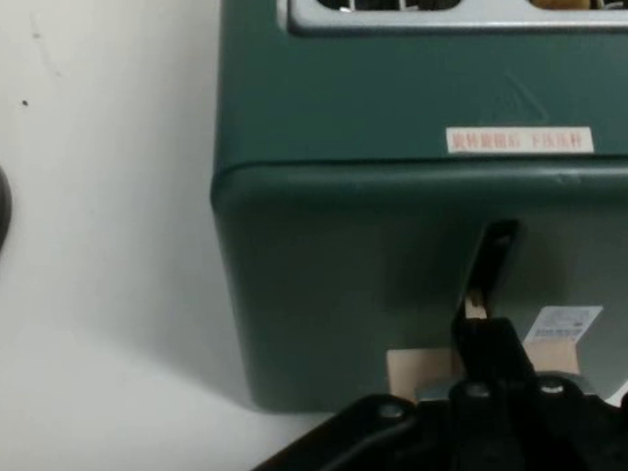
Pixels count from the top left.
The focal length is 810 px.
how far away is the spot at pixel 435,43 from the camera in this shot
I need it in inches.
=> Approximately 7.1 in.
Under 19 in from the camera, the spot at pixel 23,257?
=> Yes
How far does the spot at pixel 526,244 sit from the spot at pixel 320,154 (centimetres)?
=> Close to 5.2 cm.
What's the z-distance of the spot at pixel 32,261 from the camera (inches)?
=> Depth: 13.2 in.
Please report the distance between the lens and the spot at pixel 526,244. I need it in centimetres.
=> It's roughly 18.2 cm from the lens.
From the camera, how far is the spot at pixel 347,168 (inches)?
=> 6.6 in.
